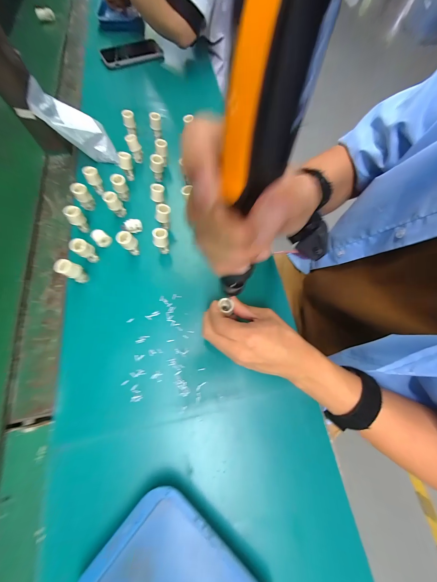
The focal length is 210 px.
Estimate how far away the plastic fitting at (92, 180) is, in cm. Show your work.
Edge pixels: (85, 166), (101, 195)
True span ≈ 5.5 cm
Span in pixels = sqrt((101 - 85)^2 + (195 - 166)^2) = 33 px
Distance = focal length * true span / span in pixels = 210 * 5.5 / 33 = 35.0 cm
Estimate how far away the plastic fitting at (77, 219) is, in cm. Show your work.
Edge pixels: (68, 205), (85, 232)
True span ≈ 4.8 cm
Span in pixels = sqrt((85 - 68)^2 + (232 - 205)^2) = 32 px
Distance = focal length * true span / span in pixels = 210 * 4.8 / 32 = 31.5 cm
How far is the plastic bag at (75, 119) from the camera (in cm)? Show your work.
Edge pixels: (27, 89), (118, 158)
True span ≈ 19.3 cm
Span in pixels = sqrt((118 - 27)^2 + (158 - 89)^2) = 114 px
Distance = focal length * true span / span in pixels = 210 * 19.3 / 114 = 35.6 cm
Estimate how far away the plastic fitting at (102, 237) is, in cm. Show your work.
Edge pixels: (93, 230), (109, 246)
True span ≈ 3.4 cm
Span in pixels = sqrt((109 - 93)^2 + (246 - 230)^2) = 23 px
Distance = focal length * true span / span in pixels = 210 * 3.4 / 23 = 31.0 cm
